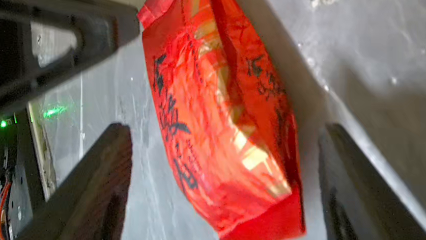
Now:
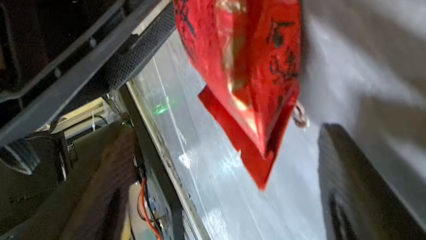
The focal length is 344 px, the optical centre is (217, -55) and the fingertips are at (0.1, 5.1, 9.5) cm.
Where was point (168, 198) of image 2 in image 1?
[33, 201]
